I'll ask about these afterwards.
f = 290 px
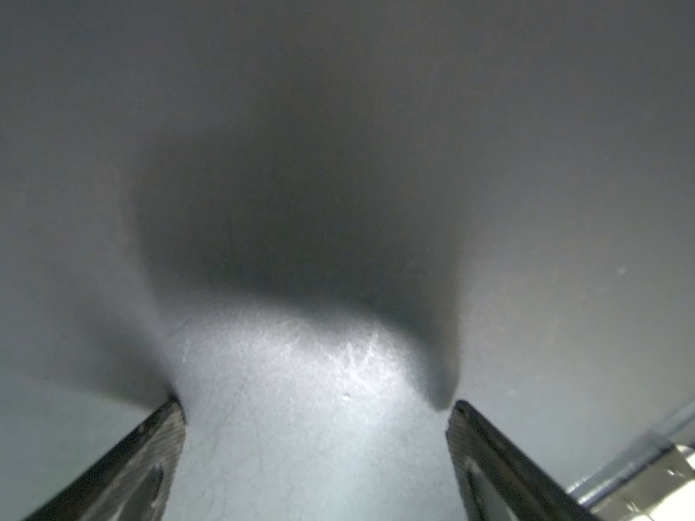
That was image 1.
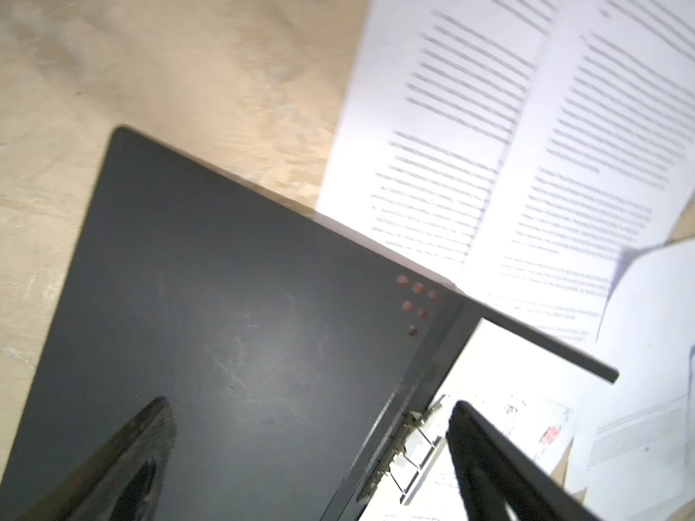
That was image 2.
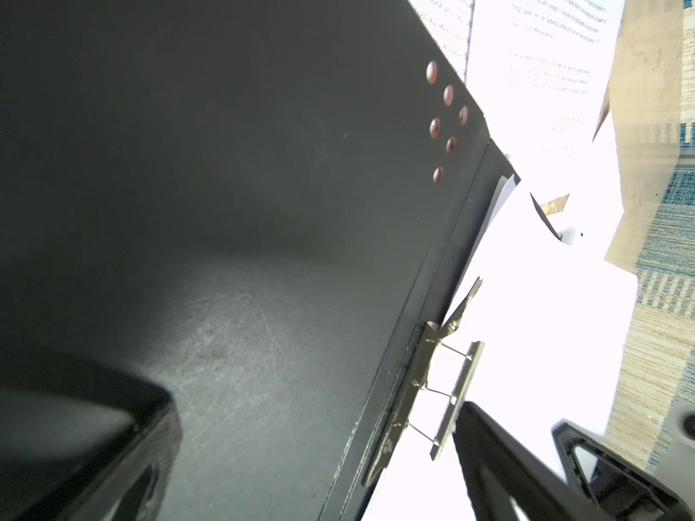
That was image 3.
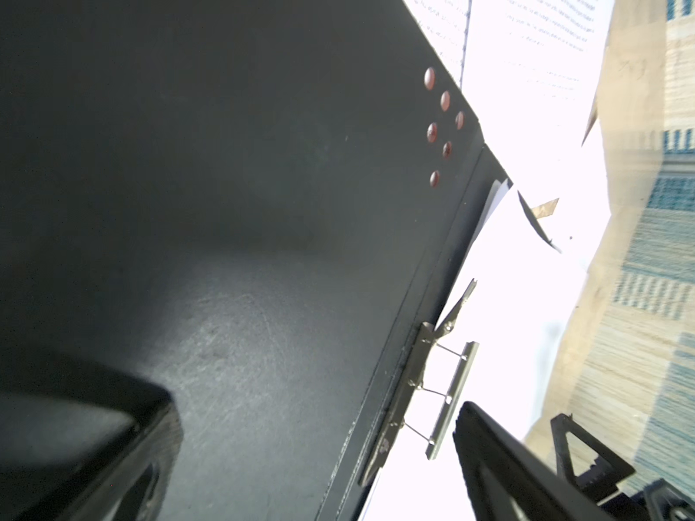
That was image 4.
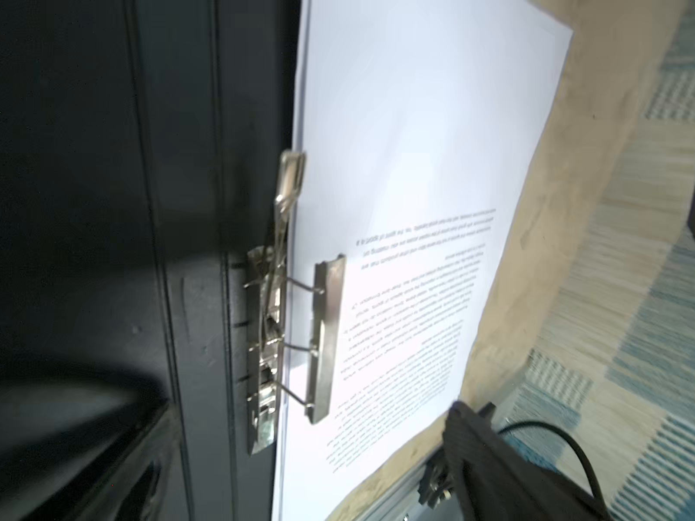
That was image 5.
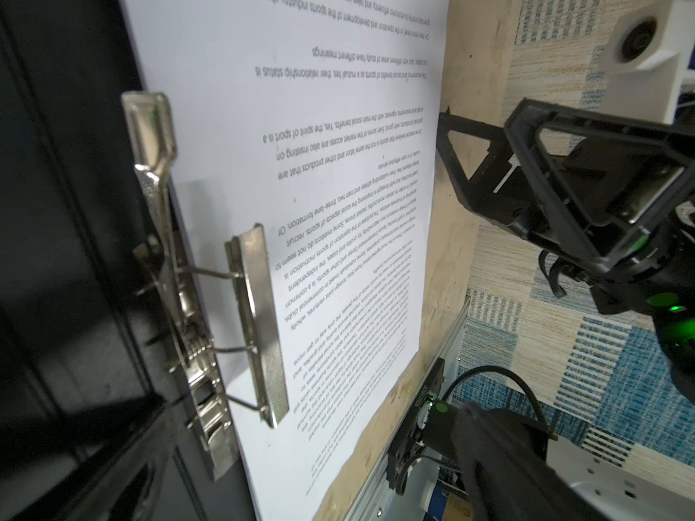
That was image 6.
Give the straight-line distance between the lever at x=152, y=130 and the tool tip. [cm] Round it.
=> 9 cm.
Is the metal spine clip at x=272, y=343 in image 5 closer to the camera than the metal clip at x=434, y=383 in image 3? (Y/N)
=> Y.
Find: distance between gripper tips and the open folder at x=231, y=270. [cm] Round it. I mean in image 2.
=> 11 cm.
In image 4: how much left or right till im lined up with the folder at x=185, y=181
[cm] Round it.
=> 3 cm left.
